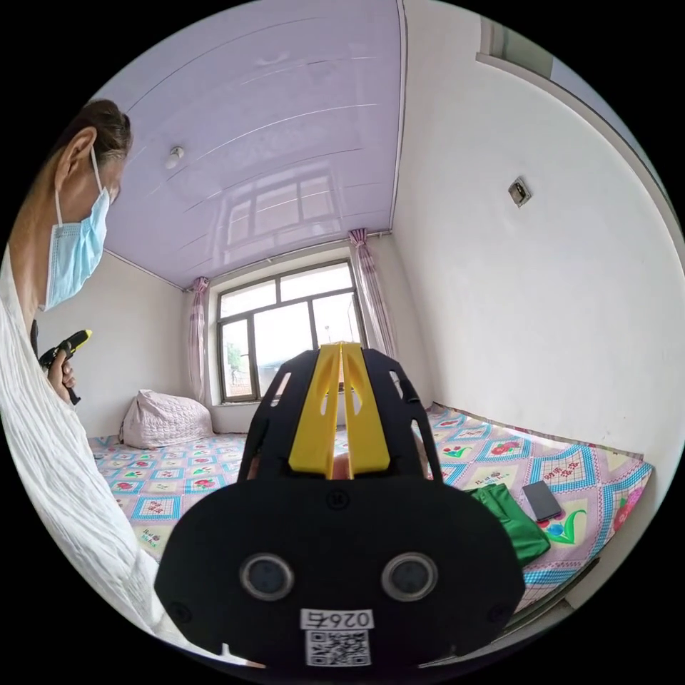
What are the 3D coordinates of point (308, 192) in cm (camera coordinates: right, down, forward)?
(-42.5, -188.6, 204.1)

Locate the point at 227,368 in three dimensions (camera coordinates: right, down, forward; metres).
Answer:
(-2.060, 0.387, 3.243)

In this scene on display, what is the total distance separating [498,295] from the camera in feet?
3.331

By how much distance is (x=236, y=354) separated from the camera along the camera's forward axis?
326.4 centimetres

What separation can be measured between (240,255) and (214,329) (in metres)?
1.415

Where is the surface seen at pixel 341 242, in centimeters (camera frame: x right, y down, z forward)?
(-3.1, -171.8, 308.5)

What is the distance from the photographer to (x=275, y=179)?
175.5 centimetres

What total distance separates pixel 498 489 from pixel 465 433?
0.850 metres

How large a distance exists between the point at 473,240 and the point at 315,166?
71.90 inches

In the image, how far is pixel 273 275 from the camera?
3391mm

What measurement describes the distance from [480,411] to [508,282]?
105.1 cm

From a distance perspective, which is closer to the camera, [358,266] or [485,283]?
[485,283]

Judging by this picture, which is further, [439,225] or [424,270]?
[424,270]

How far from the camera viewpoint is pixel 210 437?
2.487 meters

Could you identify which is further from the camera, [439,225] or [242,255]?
[242,255]

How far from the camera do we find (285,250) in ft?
10.116

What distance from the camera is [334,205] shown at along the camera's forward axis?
2.335m

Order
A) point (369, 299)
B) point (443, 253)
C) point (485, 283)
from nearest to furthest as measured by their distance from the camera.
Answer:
point (485, 283) → point (443, 253) → point (369, 299)

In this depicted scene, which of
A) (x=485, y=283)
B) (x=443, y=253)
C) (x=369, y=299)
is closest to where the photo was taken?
(x=485, y=283)

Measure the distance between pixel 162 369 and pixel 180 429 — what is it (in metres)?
1.216

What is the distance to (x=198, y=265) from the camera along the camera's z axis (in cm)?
281.5

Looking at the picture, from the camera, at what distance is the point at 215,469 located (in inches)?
50.02

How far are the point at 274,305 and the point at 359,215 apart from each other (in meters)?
2.000
